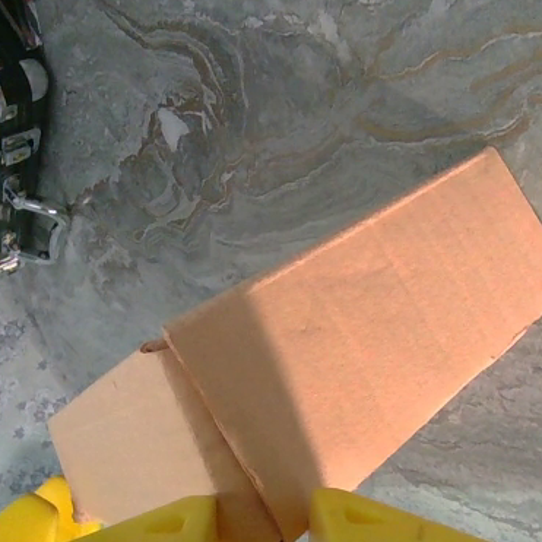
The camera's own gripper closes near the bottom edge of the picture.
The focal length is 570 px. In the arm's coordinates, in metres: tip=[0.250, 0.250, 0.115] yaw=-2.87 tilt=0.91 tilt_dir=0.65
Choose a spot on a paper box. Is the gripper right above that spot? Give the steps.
Paper box: pixel (276, 393)
Going straight down, the gripper lands at: (326, 470)
Gap right in the image ≈ -0.011 m
Gap up in the image ≈ 0.012 m
Image right, in the arm's axes = (cos(yaw), sin(yaw)) = (cos(-2.87), sin(-2.87)) = (-0.963, -0.268)
Image up, in the arm's axes = (-sin(yaw), cos(yaw)) = (0.268, -0.963)
Move = gap right * image right + gap up * image up = -0.011 * (-0.963, -0.268) + 0.012 * (0.268, -0.963) = (0.014, -0.009) m
New position = tip + move = (0.250, 0.250) + (0.014, -0.009) = (0.264, 0.241) m
Length of the move = sqrt(0.014^2 + (-0.009)^2) = 0.017 m
Lined up (within 0.02 m)? 0.017 < 0.02, so yes
